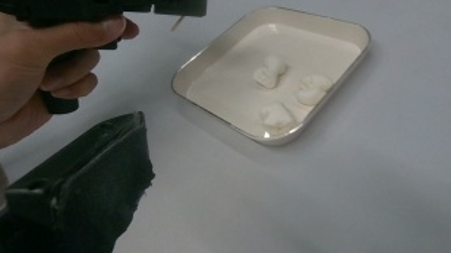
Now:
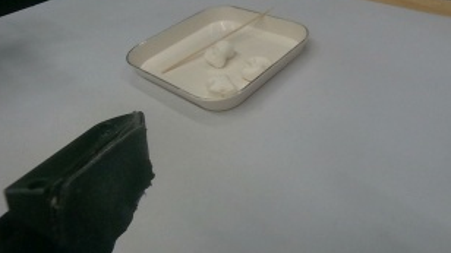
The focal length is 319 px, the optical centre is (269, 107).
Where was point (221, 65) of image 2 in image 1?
[273, 85]
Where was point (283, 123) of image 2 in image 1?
[353, 161]
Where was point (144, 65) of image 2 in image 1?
[189, 90]
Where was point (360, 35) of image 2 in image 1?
[435, 30]
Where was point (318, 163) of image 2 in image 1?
[403, 217]
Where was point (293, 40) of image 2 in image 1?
[354, 45]
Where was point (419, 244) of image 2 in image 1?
out of view
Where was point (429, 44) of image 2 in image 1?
out of view
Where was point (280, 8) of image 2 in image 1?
[331, 0]
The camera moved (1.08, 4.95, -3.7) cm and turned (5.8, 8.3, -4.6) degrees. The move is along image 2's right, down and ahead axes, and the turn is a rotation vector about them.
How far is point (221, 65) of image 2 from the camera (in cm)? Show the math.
Same point in image 1: (273, 85)
Lens distortion: small
Without the rotation = (273, 85) rotated by (-5.8, -8.3, 4.6) degrees = (227, 116)
Parallax in y = 116 - 65 = 51 px
Pixels from centre = 116 - 107 = 9 px
Depth = (focal length * move down - pixels from centre * move ahead) / parallax = (319 * 4.95 - 9 * (-3.7)) / 51 = (1579.05 - (-33.3)) / 51 = 1612.35 / 51 = 31.6 cm
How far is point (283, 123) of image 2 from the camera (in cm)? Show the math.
Same point in image 1: (353, 161)
Lens distortion: small
Without the rotation = (353, 161) rotated by (-5.8, -8.3, 4.6) degrees = (301, 198)
Parallax in y = 198 - 123 = 75 px
Pixels from centre = 198 - 107 = 91 px
Depth = (focal length * move down - pixels from centre * move ahead) / parallax = (319 * 4.95 - 91 * (-3.7)) / 75 = (1579.05 - (-336.7)) / 75 = 1915.75 / 75 = 25.5 cm
